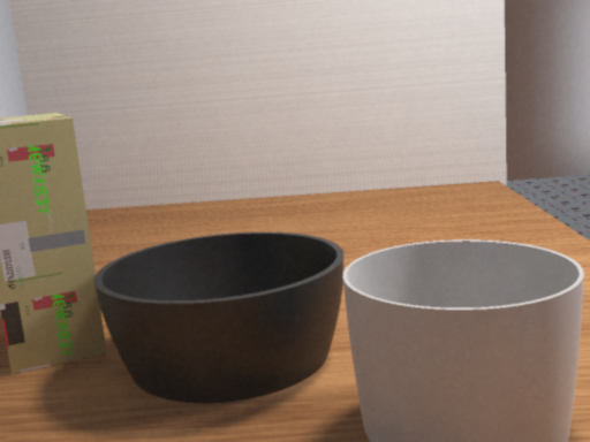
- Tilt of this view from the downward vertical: 78 degrees
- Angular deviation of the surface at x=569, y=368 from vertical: 5 degrees
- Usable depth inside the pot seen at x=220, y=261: 6.7 cm
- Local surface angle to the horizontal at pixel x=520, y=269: 88 degrees
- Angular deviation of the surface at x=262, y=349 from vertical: 13 degrees
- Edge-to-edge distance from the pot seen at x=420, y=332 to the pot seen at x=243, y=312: 3.2 cm
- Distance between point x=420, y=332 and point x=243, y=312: 11.9 cm
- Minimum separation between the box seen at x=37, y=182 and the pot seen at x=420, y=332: 20.5 cm
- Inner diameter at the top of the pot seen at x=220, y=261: 15.8 cm
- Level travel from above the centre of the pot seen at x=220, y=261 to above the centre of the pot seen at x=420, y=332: 17.5 cm
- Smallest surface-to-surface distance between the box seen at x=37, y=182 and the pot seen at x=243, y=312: 1.2 cm
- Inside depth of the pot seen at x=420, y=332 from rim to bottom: 8.2 cm
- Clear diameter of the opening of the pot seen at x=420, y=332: 11.6 cm
